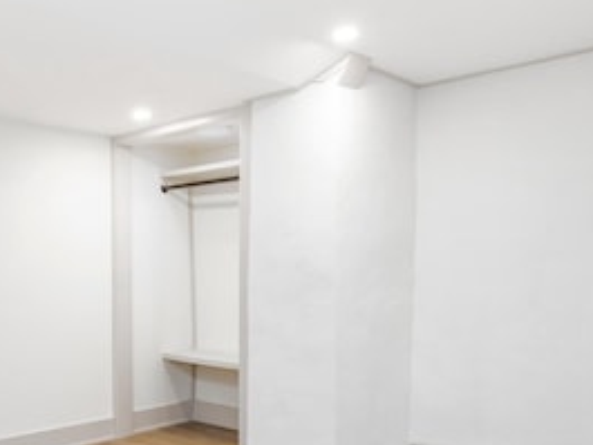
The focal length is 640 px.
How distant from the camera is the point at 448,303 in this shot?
3866 mm

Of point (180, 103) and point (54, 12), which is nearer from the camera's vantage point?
point (54, 12)

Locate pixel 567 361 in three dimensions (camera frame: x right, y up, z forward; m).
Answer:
(1.35, -0.73, 3.50)

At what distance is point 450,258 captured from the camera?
3.89m

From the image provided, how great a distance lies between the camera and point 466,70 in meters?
3.81

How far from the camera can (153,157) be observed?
484 centimetres

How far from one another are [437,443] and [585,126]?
1892 millimetres

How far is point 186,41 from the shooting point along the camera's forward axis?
9.47 feet

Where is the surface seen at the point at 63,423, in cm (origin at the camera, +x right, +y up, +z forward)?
(-158, -137, 401)

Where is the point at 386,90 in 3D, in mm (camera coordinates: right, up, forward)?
(461, 719, 3778)

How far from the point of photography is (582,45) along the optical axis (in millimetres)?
3491

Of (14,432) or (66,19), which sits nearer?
(66,19)

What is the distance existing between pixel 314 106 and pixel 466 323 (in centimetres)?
150

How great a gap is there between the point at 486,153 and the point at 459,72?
0.47 metres

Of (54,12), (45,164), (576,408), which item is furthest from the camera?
(45,164)

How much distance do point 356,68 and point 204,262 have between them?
213cm

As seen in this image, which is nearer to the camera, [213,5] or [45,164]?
[213,5]

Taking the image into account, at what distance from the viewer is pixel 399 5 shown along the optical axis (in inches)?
113

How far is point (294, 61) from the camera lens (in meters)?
3.28

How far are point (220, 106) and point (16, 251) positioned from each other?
5.21 feet

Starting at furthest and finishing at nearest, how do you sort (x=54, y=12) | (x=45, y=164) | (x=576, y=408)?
(x=45, y=164), (x=576, y=408), (x=54, y=12)

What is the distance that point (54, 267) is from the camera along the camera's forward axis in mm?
4079

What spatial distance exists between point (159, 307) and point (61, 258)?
0.93 m
